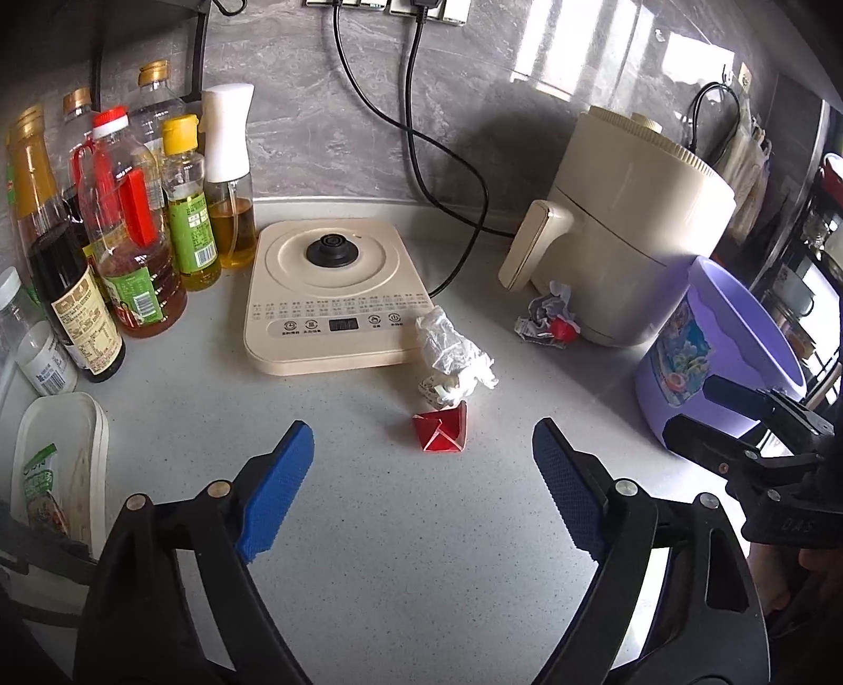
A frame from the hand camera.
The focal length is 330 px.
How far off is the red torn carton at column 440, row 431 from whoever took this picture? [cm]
23.1 centimetres

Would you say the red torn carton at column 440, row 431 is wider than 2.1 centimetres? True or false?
true

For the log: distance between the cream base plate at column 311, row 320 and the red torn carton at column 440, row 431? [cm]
13.8 centimetres

